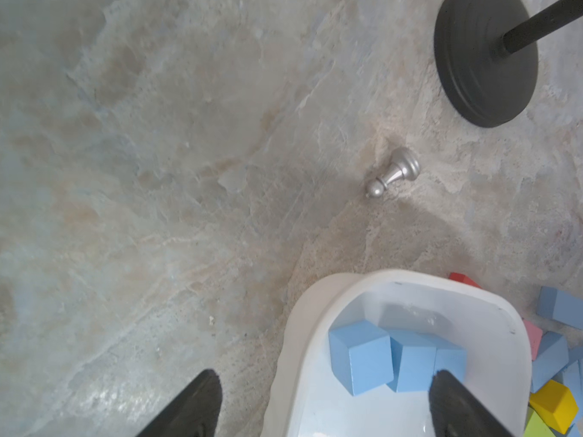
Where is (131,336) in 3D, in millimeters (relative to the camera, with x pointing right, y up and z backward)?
(-82, -57, -161)

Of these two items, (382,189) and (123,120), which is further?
(382,189)

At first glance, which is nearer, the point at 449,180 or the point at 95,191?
the point at 95,191

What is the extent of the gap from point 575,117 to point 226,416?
41.5 centimetres

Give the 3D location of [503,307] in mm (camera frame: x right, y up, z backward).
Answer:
(130, -51, -159)

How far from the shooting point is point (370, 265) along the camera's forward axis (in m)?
0.20

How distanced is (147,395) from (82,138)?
12.8 centimetres

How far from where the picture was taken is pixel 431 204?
0.22 metres

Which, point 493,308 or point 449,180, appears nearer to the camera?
point 493,308

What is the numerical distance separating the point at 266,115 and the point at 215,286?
0.10 metres

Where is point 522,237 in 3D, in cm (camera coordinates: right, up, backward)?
(22.3, -1.8, -25.0)

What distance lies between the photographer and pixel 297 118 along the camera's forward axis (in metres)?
0.18

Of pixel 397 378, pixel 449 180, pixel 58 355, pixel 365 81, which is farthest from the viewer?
pixel 449 180

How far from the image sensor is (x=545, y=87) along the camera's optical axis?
257mm

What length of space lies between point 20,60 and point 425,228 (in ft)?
0.82

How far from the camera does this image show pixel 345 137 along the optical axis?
0.639 ft

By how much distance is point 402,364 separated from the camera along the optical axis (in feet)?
0.58

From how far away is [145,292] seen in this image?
0.16 metres

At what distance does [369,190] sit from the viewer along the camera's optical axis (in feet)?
0.64

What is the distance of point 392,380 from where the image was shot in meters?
0.18

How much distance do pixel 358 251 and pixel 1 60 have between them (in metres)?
0.20

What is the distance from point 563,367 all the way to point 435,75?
296mm

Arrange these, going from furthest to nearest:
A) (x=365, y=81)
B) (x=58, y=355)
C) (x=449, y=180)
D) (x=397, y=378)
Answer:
(x=449, y=180)
(x=365, y=81)
(x=397, y=378)
(x=58, y=355)
